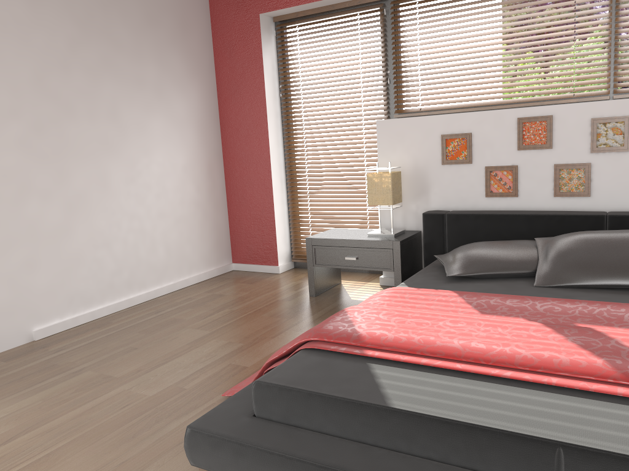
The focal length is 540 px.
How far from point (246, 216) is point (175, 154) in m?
0.82

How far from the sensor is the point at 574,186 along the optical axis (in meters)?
3.28

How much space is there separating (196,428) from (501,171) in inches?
101

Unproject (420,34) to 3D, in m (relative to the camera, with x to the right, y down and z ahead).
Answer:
(0.75, -1.42, 3.85)

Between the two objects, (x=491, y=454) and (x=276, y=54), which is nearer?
(x=491, y=454)

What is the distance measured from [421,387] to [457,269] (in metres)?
1.31

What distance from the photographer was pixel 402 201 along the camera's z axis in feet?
12.6

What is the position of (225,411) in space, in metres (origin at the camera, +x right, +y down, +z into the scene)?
(-0.30, 0.59, 1.83)

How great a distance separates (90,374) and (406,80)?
9.37 feet

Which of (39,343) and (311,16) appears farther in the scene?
(311,16)

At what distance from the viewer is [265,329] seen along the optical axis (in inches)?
126

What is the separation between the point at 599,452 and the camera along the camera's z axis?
1.27 metres

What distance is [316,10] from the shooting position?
421 cm

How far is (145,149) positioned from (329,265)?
1593 mm

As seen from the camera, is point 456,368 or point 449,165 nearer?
point 456,368

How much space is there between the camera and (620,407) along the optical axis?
146 centimetres

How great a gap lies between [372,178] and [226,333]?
1376mm

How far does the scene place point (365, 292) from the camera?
386 centimetres

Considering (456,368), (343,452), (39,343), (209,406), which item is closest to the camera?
(343,452)

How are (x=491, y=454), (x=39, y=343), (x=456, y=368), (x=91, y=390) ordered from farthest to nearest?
(x=39, y=343), (x=91, y=390), (x=456, y=368), (x=491, y=454)

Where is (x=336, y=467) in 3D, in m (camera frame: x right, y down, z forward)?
(0.06, 0.63, 1.48)

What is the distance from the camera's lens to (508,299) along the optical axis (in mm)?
2340

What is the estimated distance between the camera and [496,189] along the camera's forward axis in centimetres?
351
